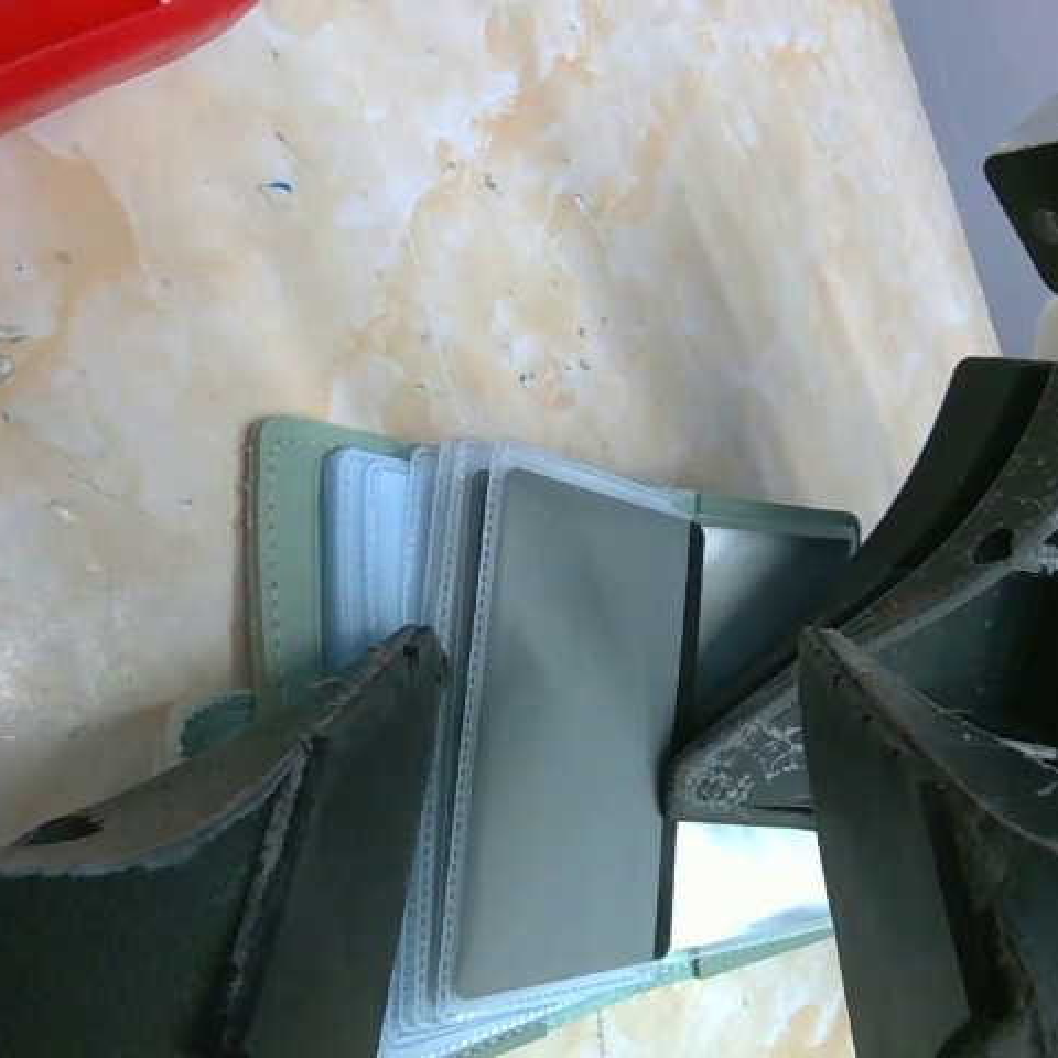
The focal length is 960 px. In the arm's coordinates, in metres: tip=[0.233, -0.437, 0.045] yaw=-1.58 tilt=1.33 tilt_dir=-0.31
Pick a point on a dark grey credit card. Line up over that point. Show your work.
Dark grey credit card: pixel (578, 728)
Going straight down, the gripper lands at: (522, 666)
Gap right in the image ≈ 0.014 m
Gap up in the image ≈ -0.009 m
Image right, in the arm's axes = (cos(yaw), sin(yaw)) = (cos(-1.58), sin(-1.58)) = (-0.009, -1.000)
Image up, in the arm's axes = (-sin(yaw), cos(yaw)) = (1.000, -0.009)
Move = gap right · image right + gap up · image up = 0.014 · (-0.009, -1.000) + (-0.009) · (1.000, -0.009) = (-0.009, -0.014) m
Goal = tip + move = (0.233, -0.437) + (-0.009, -0.014) = (0.224, -0.451) m
Length of the move = √((-0.009)² + (-0.014)²) = 0.017 m
Already lined up (within 0.02 m)? 0.017 < 0.02, so yes
